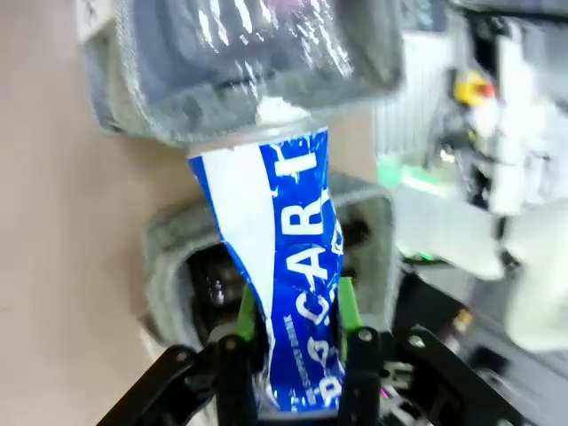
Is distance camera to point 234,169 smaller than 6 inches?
yes

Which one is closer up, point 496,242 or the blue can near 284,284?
the blue can near 284,284

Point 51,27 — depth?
about 6.2 inches

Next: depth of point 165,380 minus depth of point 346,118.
about -9.9 inches

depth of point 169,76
about 8.5 inches

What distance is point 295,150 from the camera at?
about 3.7 inches

